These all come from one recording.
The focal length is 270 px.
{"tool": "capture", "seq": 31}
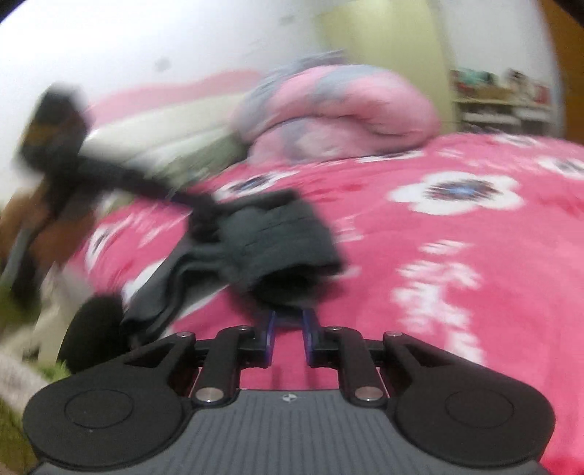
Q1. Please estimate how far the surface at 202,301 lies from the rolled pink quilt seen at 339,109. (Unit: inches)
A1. Just about 29.3 inches.

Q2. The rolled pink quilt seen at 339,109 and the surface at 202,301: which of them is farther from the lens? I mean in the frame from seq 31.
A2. It's the rolled pink quilt seen at 339,109.

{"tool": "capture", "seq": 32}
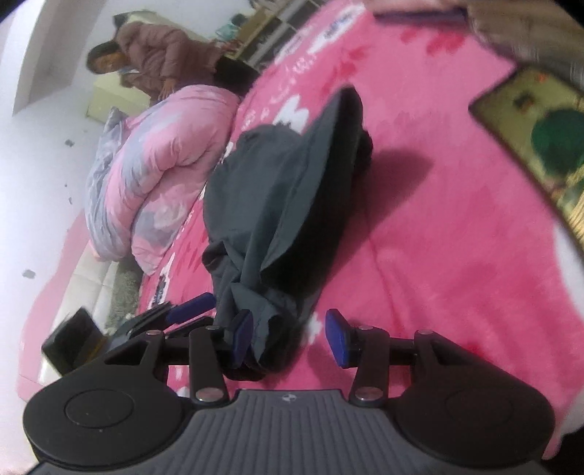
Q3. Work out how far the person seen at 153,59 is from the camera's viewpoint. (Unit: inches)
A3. 37.9 inches, roughly.

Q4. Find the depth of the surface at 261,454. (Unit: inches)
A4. Somewhere near 1.5 inches.

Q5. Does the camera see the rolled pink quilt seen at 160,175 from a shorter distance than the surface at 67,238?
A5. Yes

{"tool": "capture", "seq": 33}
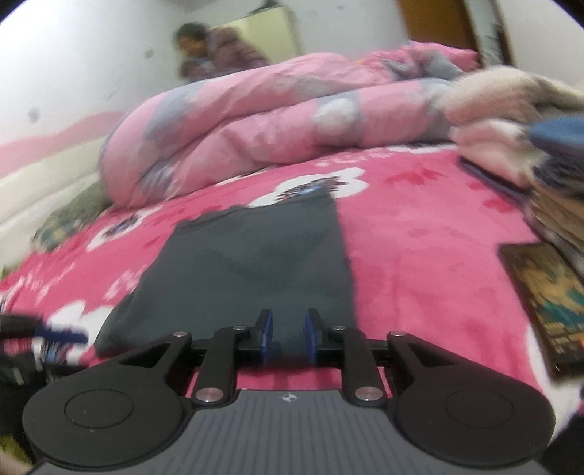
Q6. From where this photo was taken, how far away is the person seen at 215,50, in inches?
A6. Around 48.9 inches.

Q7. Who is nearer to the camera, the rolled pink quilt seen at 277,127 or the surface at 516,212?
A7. The nearer one is the surface at 516,212.

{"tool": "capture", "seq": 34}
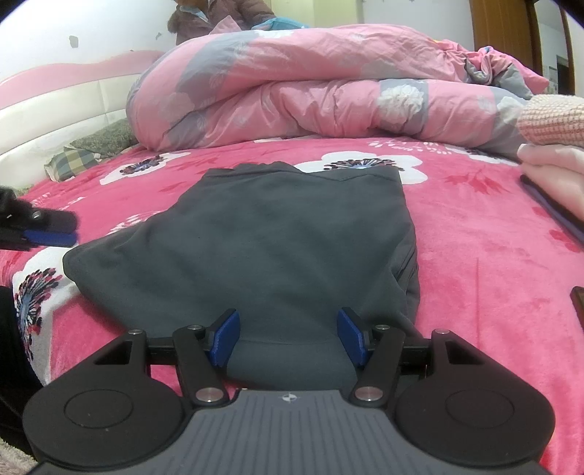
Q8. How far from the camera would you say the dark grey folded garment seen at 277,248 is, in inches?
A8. Approximately 7.1 inches.

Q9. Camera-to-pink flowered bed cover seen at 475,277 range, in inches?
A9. Roughly 6.8 inches.

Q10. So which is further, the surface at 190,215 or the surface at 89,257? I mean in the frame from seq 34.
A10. It's the surface at 190,215.

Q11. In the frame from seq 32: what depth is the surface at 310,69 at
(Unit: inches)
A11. Its depth is about 18.6 inches.

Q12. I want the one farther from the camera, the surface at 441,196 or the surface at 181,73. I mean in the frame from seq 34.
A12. I'd go with the surface at 181,73.

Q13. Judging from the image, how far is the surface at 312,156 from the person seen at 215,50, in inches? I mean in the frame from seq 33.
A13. It's about 44.6 inches.

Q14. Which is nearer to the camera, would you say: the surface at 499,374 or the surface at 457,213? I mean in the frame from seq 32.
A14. It's the surface at 499,374.

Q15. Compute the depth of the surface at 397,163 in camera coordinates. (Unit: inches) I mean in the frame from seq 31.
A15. Its depth is about 25.7 inches.

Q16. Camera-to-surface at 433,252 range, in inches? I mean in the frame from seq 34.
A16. Approximately 8.2 inches.

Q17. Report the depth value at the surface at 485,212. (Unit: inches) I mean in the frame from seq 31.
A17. Its depth is about 12.3 inches.

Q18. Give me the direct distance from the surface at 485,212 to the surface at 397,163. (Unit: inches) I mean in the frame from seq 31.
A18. Roughly 15.1 inches.

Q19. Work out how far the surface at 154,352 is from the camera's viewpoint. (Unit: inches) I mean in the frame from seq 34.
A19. I'd say 3.1 inches.

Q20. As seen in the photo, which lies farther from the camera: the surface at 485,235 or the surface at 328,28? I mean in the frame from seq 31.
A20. The surface at 328,28 sits farther back.

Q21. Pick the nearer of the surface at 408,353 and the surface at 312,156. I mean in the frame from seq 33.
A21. It looks like the surface at 408,353 is nearer.

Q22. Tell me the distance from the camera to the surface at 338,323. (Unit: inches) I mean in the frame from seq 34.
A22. It's roughly 4.9 inches from the lens.

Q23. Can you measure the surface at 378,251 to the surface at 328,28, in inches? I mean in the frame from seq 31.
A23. ~97.7 inches

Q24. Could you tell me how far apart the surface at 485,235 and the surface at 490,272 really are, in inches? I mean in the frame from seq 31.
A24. About 3.1 inches, straight-line.

